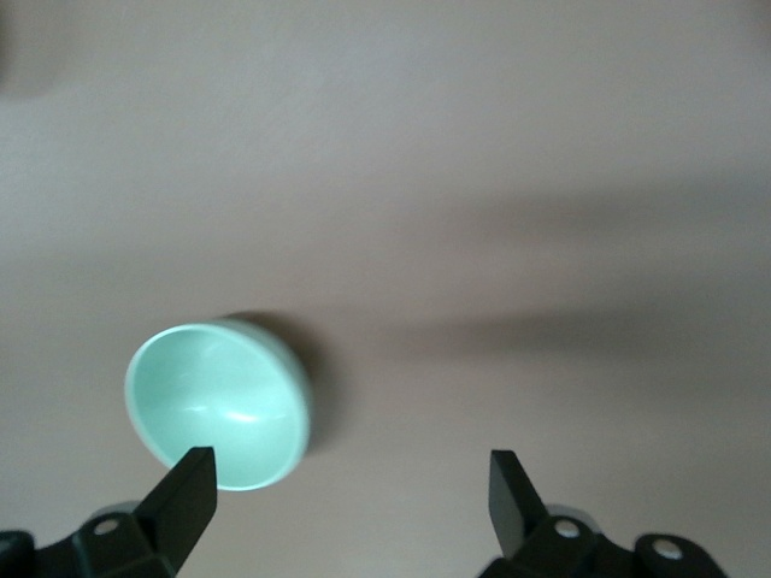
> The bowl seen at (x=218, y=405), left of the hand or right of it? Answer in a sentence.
The side of the gripper that the bowl seen at (x=218, y=405) is on is the left.
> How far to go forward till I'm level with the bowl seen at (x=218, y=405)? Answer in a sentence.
In the pointing direction, the distance still to close between the jaws and the bowl seen at (x=218, y=405) is 19.8 centimeters.
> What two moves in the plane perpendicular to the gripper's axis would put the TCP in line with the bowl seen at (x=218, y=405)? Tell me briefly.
Move 12.1 centimeters to the left and 5.3 centimeters down.
